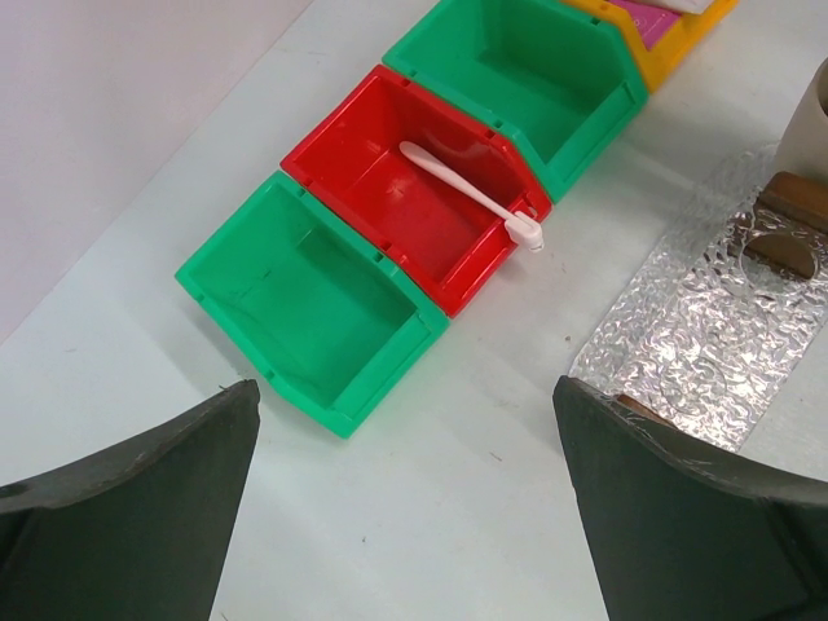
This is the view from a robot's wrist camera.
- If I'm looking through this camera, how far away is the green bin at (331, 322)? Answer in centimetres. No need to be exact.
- Approx. 44 cm.
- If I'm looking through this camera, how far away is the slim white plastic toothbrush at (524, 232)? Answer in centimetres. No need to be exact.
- Approx. 36 cm.
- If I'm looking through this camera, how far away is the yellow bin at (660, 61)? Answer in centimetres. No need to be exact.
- Approx. 39 cm.
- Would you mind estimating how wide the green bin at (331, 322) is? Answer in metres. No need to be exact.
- Approx. 0.12 m.
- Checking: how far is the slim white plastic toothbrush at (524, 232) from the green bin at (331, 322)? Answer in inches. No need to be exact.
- Approx. 7 in.
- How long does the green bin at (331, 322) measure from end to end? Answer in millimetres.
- Approx. 187 mm.
